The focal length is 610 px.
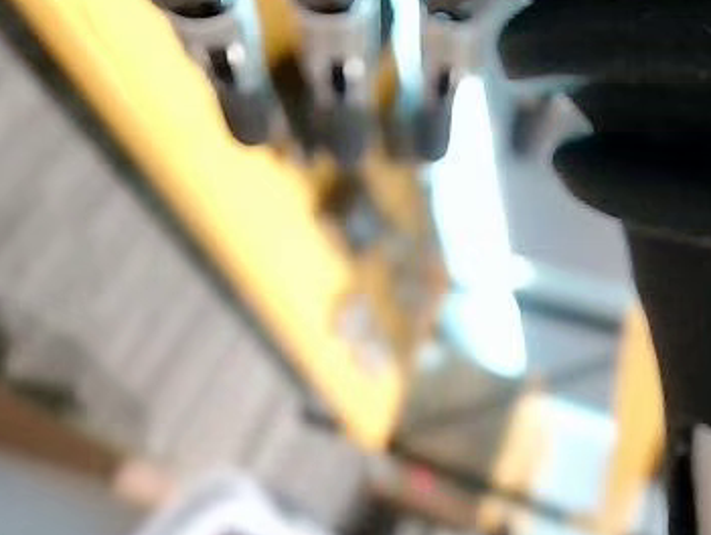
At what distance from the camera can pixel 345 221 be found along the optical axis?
33.03 inches

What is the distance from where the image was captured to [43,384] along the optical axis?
78.4 cm

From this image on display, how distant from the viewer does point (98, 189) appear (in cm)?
78.3

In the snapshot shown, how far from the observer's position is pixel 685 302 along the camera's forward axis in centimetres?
7.5

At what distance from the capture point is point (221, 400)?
1116 mm

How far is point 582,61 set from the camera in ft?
0.197

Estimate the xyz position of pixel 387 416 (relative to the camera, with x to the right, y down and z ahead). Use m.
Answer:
(0.069, 0.296, 1.215)

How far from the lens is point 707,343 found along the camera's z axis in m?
0.075

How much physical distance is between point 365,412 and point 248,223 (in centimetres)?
52.6

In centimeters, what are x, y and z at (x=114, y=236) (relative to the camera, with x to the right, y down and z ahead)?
(-31.7, -4.2, 81.9)

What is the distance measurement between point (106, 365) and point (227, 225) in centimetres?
31.7

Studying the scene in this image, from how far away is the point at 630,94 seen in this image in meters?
0.062

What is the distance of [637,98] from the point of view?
0.062m

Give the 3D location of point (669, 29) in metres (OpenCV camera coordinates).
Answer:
(0.027, -0.020, 0.052)
